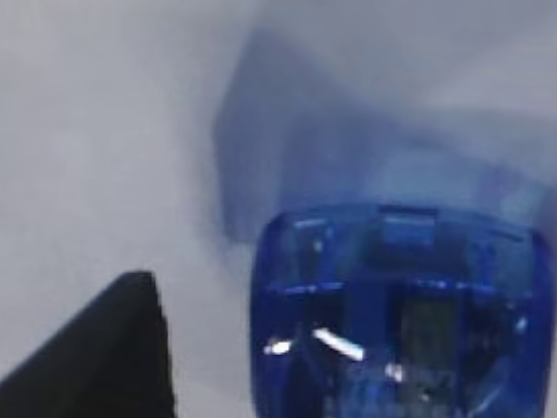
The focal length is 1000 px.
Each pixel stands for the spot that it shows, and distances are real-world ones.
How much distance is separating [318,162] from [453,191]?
0.058 ft

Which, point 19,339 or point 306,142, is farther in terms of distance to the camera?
point 19,339

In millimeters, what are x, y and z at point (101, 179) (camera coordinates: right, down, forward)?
(-23, -4, 134)

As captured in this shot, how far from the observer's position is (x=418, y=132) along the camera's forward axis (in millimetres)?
123

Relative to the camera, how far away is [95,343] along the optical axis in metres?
0.103

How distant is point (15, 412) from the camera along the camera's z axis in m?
0.092

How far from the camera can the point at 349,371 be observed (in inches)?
4.75

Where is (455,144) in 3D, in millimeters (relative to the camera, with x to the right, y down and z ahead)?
(22, -8, 123)

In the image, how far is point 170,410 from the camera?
0.125m

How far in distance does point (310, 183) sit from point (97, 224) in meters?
0.030

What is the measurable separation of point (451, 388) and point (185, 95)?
0.048 meters

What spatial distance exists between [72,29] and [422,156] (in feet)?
0.148

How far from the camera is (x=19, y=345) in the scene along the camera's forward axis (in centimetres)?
15.3

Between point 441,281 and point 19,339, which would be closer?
point 441,281

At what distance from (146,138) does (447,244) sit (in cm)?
4.0

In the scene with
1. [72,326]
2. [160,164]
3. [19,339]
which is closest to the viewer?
[72,326]

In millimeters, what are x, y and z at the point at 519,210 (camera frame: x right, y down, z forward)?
(30, 0, 126)

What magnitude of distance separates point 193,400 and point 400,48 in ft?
0.213

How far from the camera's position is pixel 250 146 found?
0.128 meters

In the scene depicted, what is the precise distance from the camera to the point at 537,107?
118 millimetres

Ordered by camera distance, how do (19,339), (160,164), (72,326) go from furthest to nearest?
(19,339) > (160,164) > (72,326)

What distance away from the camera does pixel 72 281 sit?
145 mm
